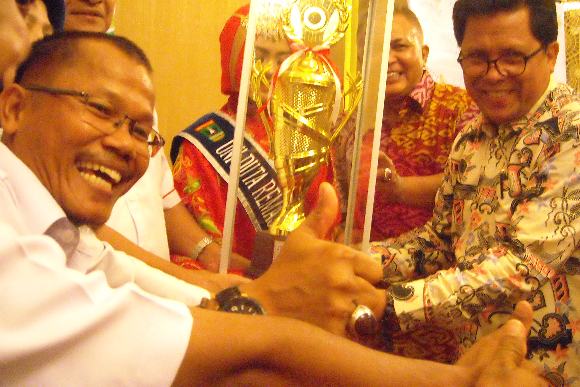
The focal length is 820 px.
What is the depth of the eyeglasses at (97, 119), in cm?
94.5
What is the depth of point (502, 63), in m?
1.516
